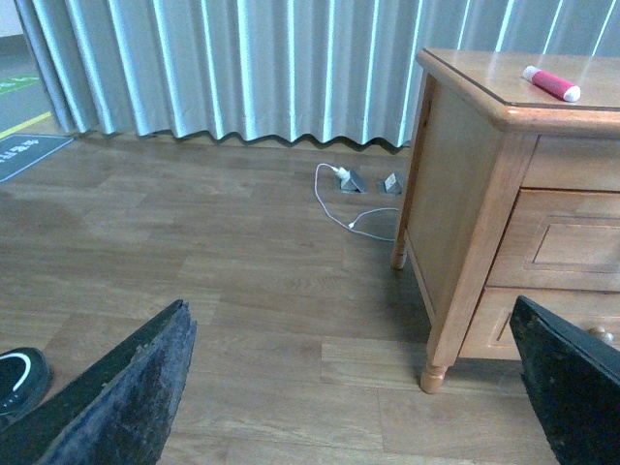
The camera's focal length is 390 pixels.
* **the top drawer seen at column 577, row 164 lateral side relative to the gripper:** Right
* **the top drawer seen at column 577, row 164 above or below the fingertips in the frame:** Above
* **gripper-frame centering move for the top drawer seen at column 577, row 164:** Right by 0.288 m / down by 0.074 m
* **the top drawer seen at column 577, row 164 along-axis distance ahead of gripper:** 0.330 m
